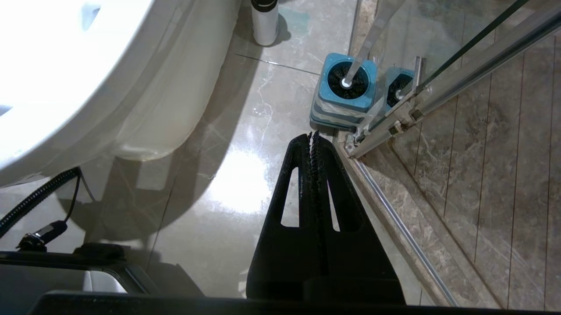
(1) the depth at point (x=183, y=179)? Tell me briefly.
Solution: Point (x=183, y=179) appears at a camera distance of 65.0 cm.
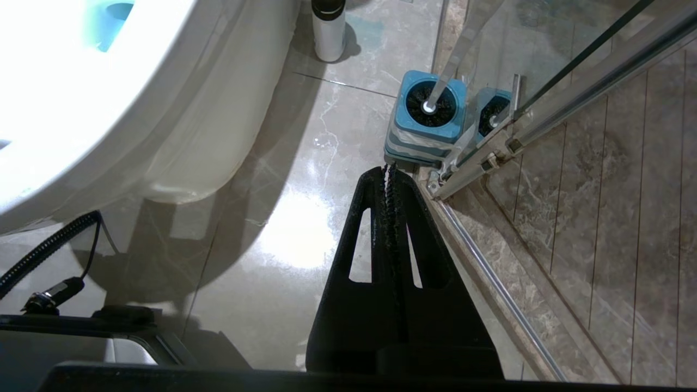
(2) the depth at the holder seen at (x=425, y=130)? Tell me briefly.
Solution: The holder seen at (x=425, y=130) appears at a camera distance of 52.3 cm.
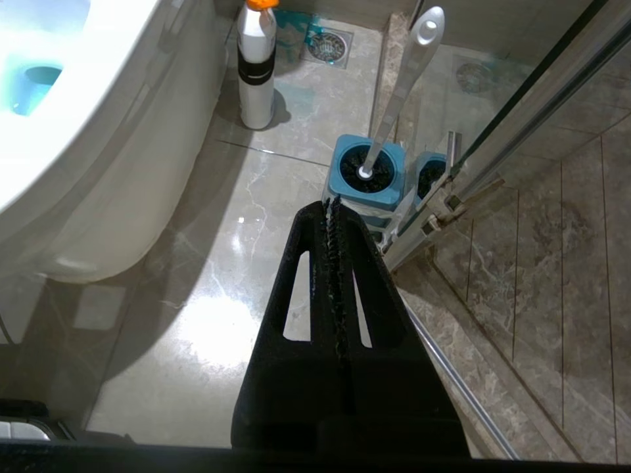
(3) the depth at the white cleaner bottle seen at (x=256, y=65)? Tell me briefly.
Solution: The white cleaner bottle seen at (x=256, y=65) appears at a camera distance of 64.9 cm.
